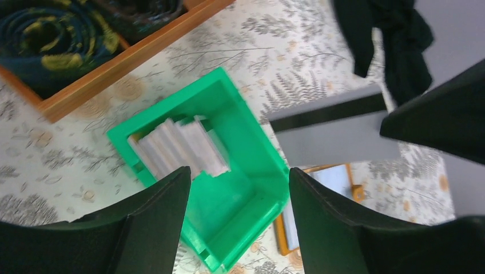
What is the forward (approach-axis) distance from the jaw tips to the single card at (334,133)?
Roughly 1.1 inches.
The single card at (334,133) on the left side of the tool?
no
Is the orange tray at (114,65) at a distance of less than 2.8 inches from the tips of the gripper fingers?
no
How far apart are the jaw tips and the green bin at (251,117)?
Approximately 4.1 inches.
